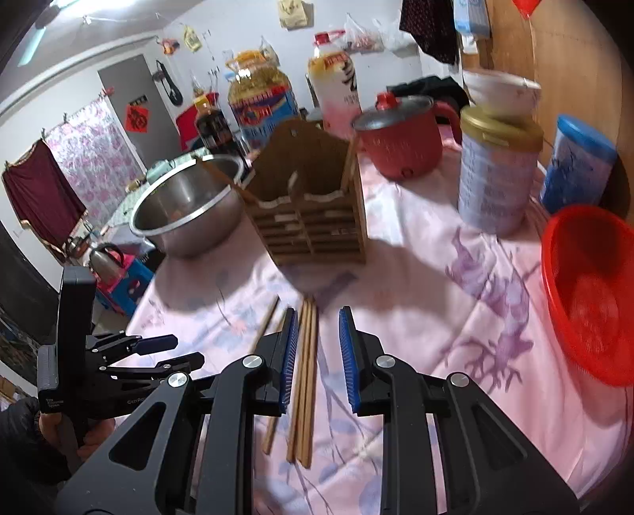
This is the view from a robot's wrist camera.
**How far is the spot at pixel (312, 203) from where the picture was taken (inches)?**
around 10.8 in

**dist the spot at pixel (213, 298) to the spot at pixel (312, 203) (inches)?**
around 8.9 in

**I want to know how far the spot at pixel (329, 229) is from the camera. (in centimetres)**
around 30.1 cm

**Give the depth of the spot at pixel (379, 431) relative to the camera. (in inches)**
around 7.4 in

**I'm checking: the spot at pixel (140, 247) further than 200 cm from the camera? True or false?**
false

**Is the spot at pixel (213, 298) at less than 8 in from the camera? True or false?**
false

